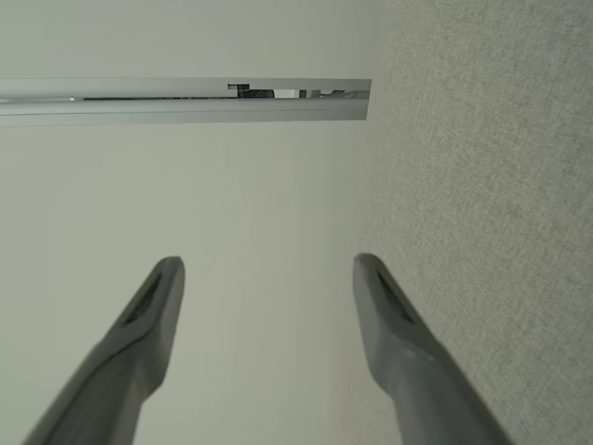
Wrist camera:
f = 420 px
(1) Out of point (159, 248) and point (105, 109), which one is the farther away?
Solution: point (159, 248)
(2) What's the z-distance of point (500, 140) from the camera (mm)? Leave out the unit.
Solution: 195
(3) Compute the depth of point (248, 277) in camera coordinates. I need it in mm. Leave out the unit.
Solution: 816
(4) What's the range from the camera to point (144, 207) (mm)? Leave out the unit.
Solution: 724
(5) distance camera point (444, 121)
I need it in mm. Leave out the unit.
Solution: 245
